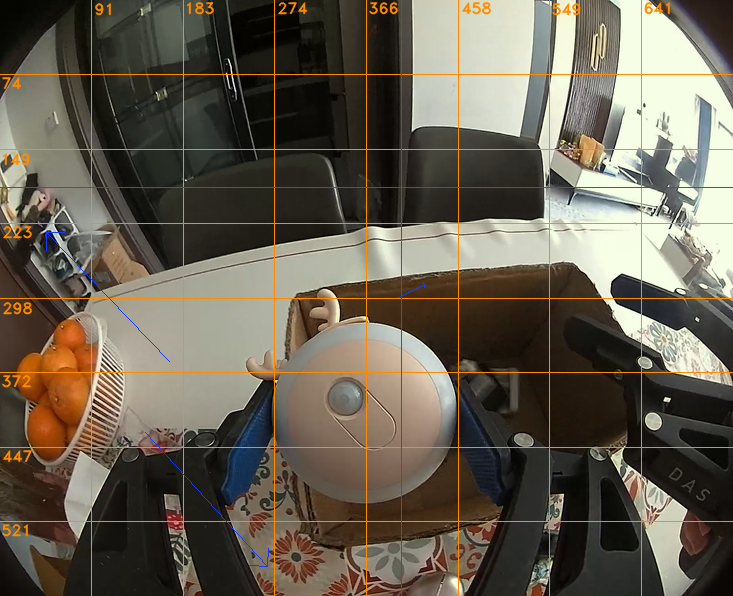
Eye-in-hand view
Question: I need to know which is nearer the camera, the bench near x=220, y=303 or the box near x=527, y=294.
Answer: the box

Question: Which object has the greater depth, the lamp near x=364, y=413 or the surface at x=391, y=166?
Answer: the surface at x=391, y=166

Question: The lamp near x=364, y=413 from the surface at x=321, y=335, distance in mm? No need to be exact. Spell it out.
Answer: thirty-four millimetres

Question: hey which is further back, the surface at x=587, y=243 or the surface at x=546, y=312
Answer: the surface at x=587, y=243

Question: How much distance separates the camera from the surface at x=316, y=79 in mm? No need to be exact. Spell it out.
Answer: two thousand one hundred twenty-two millimetres

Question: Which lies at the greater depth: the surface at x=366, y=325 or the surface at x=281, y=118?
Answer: the surface at x=281, y=118

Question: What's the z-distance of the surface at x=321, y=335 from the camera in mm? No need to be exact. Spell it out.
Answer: one hundred four millimetres

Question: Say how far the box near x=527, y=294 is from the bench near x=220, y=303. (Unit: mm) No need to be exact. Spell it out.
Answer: three hundred ninety-two millimetres

